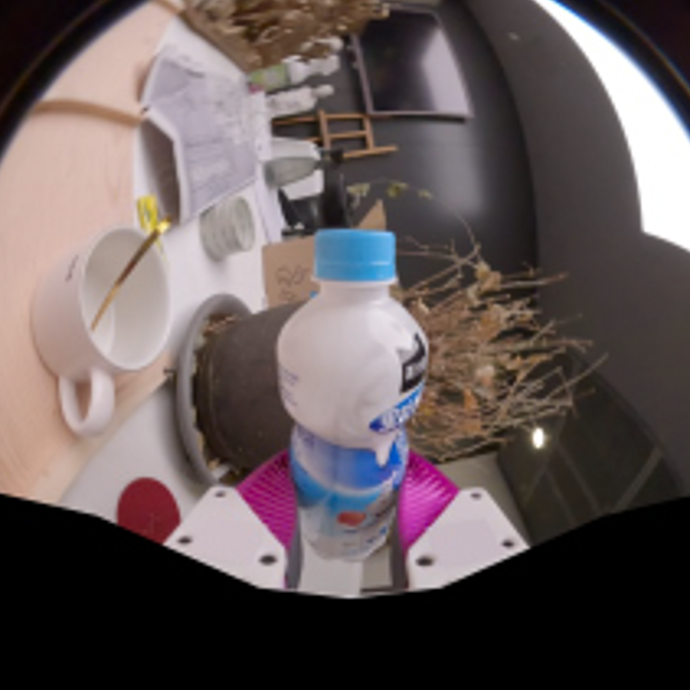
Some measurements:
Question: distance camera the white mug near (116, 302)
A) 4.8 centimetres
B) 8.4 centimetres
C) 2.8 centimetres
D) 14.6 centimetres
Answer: D

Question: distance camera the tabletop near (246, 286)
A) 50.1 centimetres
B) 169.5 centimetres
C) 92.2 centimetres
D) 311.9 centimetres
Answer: A

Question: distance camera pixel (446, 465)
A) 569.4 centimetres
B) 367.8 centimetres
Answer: B

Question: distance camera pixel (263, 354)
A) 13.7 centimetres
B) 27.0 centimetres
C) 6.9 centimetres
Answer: B

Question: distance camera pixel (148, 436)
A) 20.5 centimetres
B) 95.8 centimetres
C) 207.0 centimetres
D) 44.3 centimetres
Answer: A

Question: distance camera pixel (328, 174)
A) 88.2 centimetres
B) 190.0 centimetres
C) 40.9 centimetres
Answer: B

